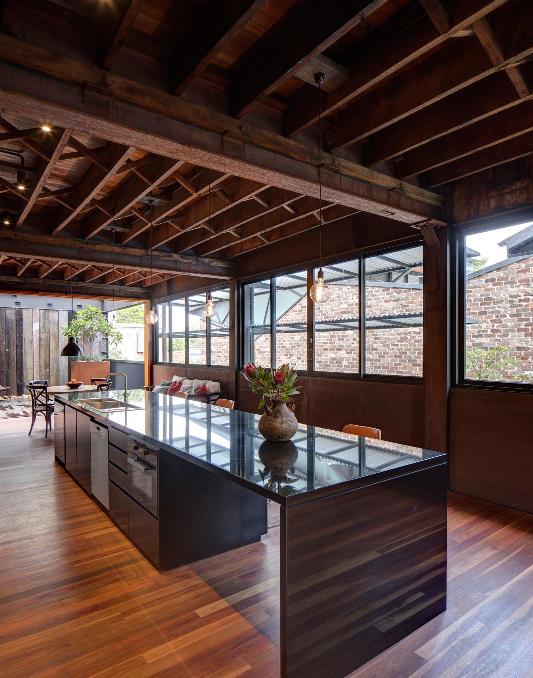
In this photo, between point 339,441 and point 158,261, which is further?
point 158,261

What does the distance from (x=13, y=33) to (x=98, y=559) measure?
301 centimetres

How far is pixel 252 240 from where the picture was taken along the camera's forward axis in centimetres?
619

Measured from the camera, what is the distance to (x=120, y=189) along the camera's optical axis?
4353mm

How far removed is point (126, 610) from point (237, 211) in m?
3.99

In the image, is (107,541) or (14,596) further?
(107,541)

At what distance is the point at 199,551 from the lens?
2.75 meters

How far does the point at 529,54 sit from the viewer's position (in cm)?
204

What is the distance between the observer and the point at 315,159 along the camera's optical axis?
9.73ft

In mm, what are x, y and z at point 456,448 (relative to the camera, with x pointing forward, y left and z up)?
(4060, -1824, -1052)

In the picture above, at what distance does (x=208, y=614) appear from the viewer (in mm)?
2225

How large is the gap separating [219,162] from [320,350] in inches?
129

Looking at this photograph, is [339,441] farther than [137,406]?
No

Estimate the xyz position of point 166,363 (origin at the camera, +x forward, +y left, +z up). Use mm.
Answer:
(9998, 2398, -585)

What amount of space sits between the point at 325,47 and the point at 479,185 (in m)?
2.47

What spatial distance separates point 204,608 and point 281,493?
3.82ft

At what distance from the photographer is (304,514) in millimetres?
1639

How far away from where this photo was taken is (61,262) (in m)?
6.54

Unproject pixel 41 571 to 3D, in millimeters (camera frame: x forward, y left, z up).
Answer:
(2681, 1432, -1481)

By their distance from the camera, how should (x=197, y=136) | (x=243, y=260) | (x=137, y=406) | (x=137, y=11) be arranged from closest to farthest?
(x=137, y=11) → (x=197, y=136) → (x=137, y=406) → (x=243, y=260)

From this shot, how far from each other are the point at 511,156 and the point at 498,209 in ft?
2.02

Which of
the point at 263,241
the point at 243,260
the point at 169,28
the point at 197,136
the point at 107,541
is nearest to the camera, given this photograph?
the point at 169,28

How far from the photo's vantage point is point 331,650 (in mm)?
1754
